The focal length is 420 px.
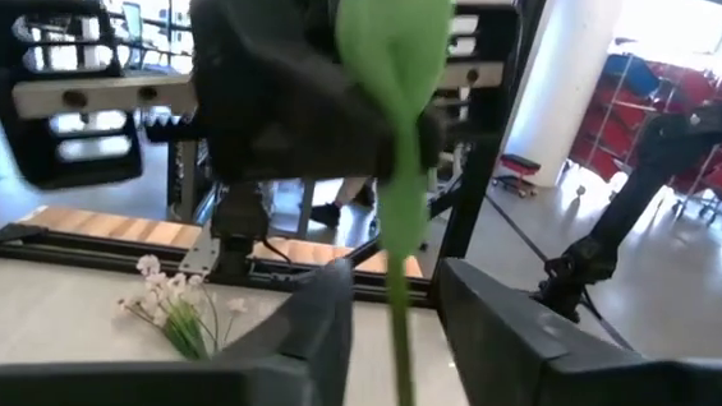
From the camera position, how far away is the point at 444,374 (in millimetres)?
602

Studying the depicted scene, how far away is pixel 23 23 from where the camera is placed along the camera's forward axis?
0.120 meters

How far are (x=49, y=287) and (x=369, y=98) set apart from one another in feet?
2.274

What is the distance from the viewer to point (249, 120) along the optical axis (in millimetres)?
132

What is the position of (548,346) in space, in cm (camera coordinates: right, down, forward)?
(2.8, 2.2, 6.2)

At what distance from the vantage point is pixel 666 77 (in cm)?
404.7

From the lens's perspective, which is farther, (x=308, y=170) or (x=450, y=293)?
(x=308, y=170)

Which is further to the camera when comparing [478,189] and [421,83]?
[478,189]

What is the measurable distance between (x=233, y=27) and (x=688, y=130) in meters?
0.724

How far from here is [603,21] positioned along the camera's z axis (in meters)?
3.935

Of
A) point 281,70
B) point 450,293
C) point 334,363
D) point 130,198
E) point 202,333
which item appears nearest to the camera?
point 334,363

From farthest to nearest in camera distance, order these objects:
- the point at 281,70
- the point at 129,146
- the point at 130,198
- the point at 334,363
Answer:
the point at 130,198
the point at 129,146
the point at 281,70
the point at 334,363

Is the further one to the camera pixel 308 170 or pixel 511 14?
pixel 511 14

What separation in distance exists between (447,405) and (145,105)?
0.546 metres

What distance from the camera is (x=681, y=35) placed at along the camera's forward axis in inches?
162.23

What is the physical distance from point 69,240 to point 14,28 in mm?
704

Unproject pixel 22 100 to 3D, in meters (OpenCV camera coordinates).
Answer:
(-0.104, -0.032, 0.126)

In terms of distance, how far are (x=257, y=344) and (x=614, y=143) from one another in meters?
5.045

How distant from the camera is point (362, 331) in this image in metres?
0.660

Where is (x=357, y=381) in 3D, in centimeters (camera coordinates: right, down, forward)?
(-0.6, 24.3, 56.0)

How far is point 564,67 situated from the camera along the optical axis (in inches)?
163.33

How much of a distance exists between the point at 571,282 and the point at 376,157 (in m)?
0.720

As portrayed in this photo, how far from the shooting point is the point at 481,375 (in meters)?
0.080
